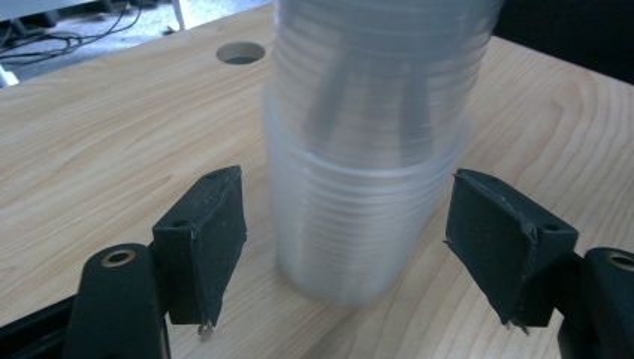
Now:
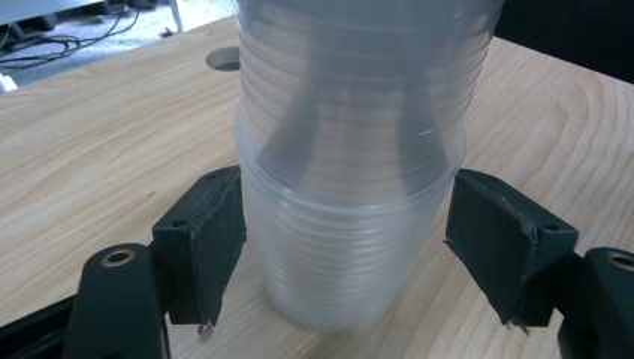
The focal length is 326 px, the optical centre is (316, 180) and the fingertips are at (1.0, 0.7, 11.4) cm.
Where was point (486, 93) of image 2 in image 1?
[487, 88]
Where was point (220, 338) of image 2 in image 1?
[234, 311]
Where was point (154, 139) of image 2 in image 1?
[169, 127]
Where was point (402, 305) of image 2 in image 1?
[407, 280]
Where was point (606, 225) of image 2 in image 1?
[597, 211]
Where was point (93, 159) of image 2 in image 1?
[110, 145]
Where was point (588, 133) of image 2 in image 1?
[582, 128]
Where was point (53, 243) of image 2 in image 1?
[75, 221]
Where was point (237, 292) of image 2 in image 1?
[250, 267]
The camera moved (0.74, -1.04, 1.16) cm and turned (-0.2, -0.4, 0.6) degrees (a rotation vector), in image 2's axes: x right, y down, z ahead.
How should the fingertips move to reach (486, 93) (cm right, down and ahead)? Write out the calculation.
Match in image 1: (487, 88)
Lens distortion: small
Without the rotation = (487, 88) rotated by (0.2, 0.4, -0.6) degrees = (489, 85)
Shift in y = 85 − 93 = -8 px, too small to triangulate
Estimated depth ≈ 29.8 cm
Right of the camera ≈ 15.7 cm
Down from the camera ≈ -8.0 cm
From the fingertips = (right, down, depth) − fingertips = (15.7, -8.0, 29.8) − (1.0, 0.7, 11.4) = (14.7, -8.7, 18.4) cm
Would closing now pinch that exact spot? no
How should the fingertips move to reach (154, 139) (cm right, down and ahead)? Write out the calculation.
Match in image 1: (169, 127)
Lens distortion: small
Without the rotation = (169, 127) rotated by (0.2, 0.4, -0.6) degrees = (171, 128)
Shift in x = 171 − 154 = 17 px
Pixels from centre = 171 − 316 = -145 px
Depth = (focal length × move right − pixels from centre × move ahead) / shift = (326 × 0.74 − (-145) × 1.16) / 17 = (241.24 − (-168.2)) / 17 = 409.44 / 17 = 24.1 cm
Right of the camera = (x − centre x) × depth / focal length = (154 − 316) × 24.1 / 326 = -12.0 cm
Down from the camera = (y − centre y) × depth / focal length = (139 − 180) × 24.1 / 326 = -3.0 cm
From the fingertips = (right, down, depth) − fingertips = (-12.0, -3.0, 24.1) − (1.0, 0.7, 11.4) = (-13.0, -3.7, 12.7) cm
Would closing now pinch that exact spot? no
